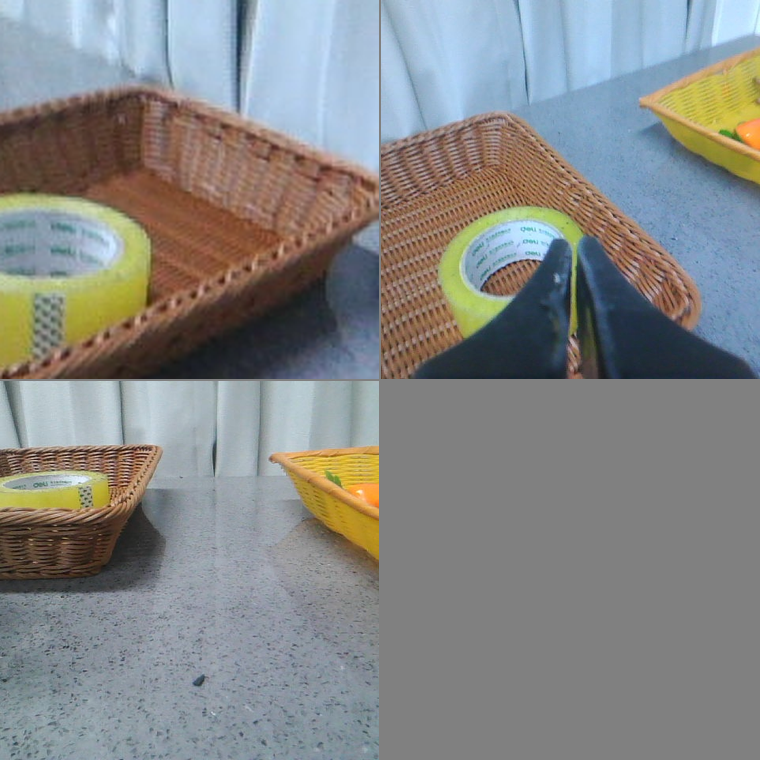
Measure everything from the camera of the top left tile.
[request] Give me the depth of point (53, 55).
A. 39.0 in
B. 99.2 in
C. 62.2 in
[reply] A
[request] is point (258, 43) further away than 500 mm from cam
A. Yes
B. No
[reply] A
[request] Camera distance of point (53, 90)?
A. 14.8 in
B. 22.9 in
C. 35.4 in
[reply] C
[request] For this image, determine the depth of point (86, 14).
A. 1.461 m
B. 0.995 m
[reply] B
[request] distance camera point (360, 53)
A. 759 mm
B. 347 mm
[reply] A
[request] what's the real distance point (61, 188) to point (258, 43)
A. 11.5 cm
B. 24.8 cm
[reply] B
